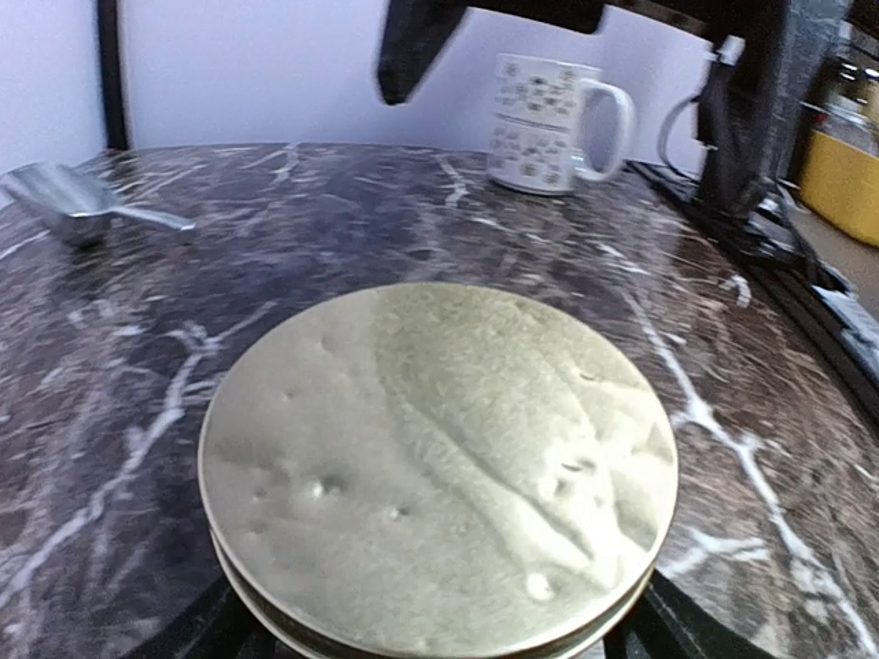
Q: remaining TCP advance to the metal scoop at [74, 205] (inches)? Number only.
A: 8.4
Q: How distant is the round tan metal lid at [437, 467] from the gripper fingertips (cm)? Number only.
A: 4.2
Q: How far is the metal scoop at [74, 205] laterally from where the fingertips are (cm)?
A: left by 25.7
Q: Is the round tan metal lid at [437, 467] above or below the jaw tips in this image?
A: above
